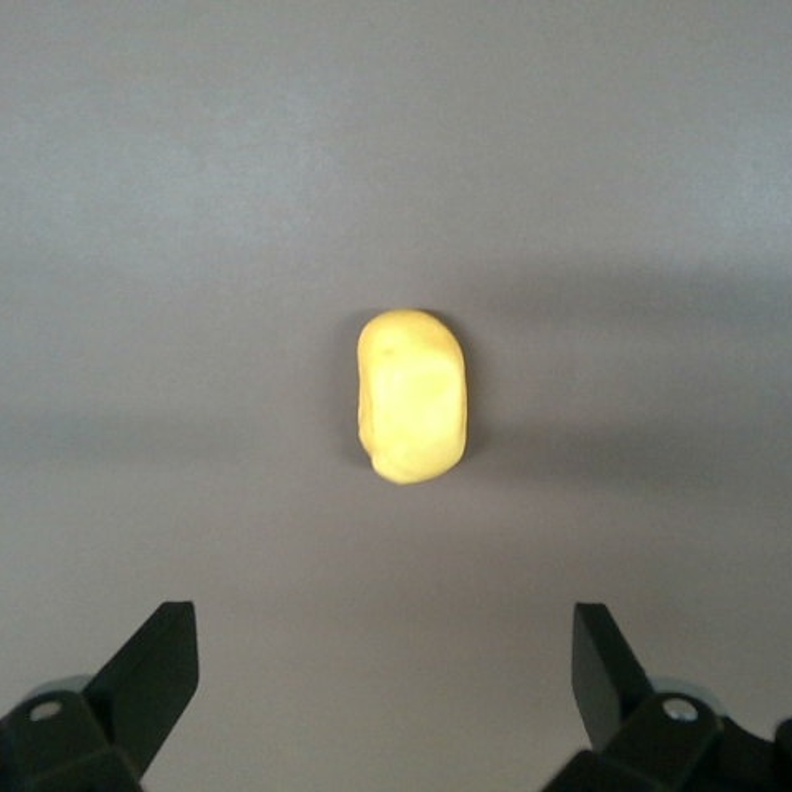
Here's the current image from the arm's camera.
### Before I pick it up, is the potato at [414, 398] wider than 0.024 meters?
Yes

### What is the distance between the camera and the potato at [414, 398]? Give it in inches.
About 12.6 inches

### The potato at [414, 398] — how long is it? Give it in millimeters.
About 90 millimeters

